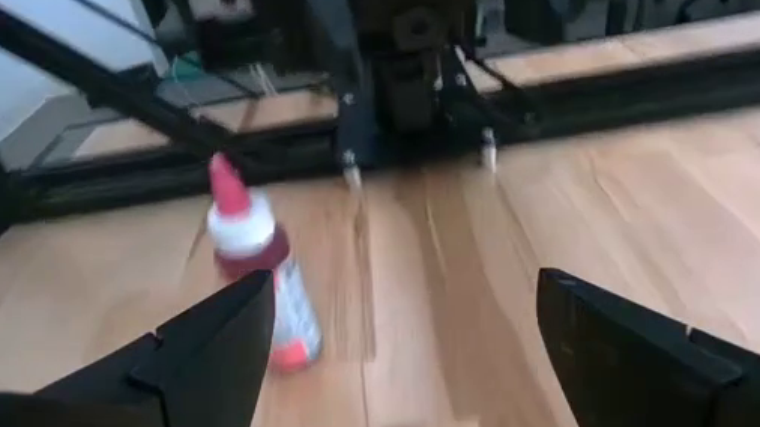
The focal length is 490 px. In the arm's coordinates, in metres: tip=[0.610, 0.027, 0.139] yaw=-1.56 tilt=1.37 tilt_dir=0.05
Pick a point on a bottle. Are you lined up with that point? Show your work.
Bottle: at (253, 247)
Where the gripper would land if lowered vertically: below the picture
Error right in the picture ~ -0.068 m
Error up in the picture ~ 0.085 m
Picture right, in the arm's axes = (cos(yaw), sin(yaw)) = (cos(-1.56), sin(-1.56)) = (0.011, -1.000)
Picture up, in the arm's axes = (-sin(yaw), cos(yaw)) = (1.000, 0.011)
Move = error right * picture right + error up * picture up = -0.068 * (0.011, -1.000) + 0.085 * (1.000, 0.011) = (0.084, 0.069) m
Goal = tip + move = (0.610, 0.027) + (0.084, 0.069) = (0.694, 0.096) m
Distance to move = sqrt(0.084**2 + 0.069**2) = 0.109 m
Lined up (within 0.02 m)? 0.109 >= 0.02, so no
